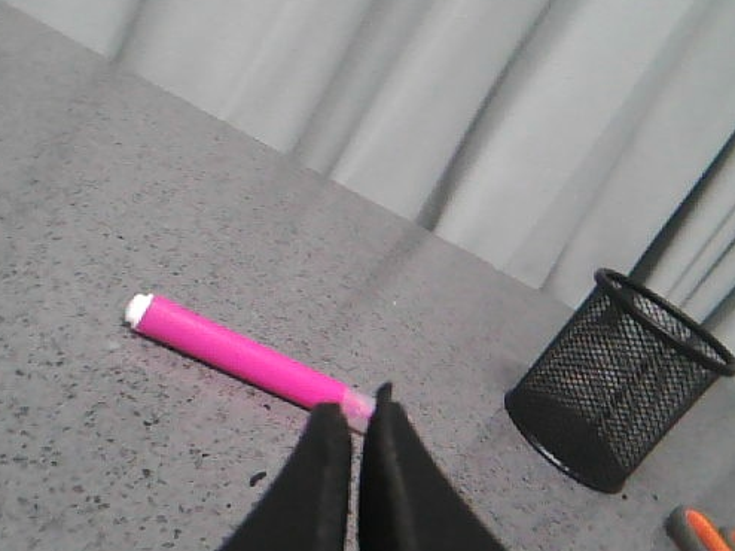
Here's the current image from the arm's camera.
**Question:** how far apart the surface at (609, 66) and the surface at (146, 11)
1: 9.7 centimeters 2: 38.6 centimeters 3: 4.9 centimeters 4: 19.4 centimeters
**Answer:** 2

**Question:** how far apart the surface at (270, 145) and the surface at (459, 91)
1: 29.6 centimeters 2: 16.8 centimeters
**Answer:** 2

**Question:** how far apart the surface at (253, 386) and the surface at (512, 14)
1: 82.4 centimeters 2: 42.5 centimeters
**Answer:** 2

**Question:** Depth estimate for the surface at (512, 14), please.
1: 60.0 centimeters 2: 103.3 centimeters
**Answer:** 1

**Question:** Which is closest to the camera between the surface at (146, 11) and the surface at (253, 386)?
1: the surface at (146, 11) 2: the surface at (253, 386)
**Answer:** 2

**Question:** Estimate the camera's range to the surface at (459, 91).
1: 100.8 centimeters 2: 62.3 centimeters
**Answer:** 2

